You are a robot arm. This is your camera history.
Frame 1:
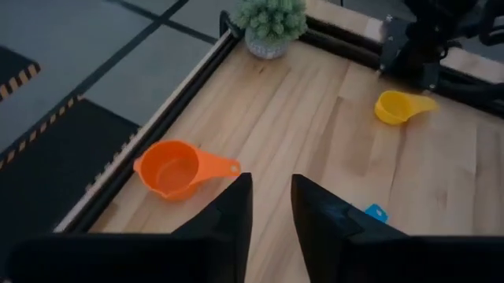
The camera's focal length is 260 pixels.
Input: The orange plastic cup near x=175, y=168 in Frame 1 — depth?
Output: about 0.41 m
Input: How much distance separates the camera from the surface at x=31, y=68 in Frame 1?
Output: about 1.54 m
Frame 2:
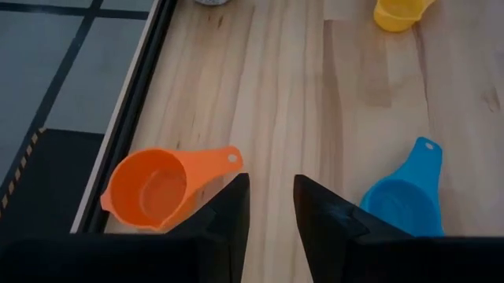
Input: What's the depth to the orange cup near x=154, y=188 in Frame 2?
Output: about 0.31 m
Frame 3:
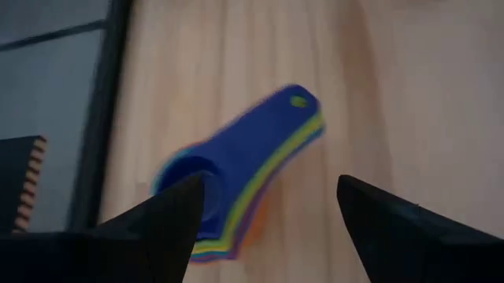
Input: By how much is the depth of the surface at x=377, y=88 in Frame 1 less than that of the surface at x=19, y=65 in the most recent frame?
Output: 1.21 m
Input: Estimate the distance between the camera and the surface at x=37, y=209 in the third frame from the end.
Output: about 1.14 m
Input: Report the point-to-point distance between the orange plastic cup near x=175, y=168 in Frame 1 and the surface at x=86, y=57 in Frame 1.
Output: about 1.67 m
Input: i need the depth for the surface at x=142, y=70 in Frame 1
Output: about 1.61 m
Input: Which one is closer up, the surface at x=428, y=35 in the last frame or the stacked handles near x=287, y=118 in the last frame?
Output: the stacked handles near x=287, y=118 in the last frame
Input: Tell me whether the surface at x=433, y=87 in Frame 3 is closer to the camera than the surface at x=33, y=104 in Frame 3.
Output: yes
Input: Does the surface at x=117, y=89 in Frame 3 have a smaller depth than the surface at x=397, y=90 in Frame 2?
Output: yes
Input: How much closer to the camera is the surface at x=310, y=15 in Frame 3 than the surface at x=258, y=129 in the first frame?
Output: 0.21 m
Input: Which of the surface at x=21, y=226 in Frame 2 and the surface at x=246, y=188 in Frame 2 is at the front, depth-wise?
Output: the surface at x=246, y=188 in Frame 2
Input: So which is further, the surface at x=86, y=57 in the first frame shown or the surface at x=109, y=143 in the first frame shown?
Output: the surface at x=86, y=57 in the first frame shown
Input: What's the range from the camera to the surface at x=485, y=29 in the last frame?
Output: about 0.20 m
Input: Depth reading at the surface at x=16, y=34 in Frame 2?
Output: about 1.58 m
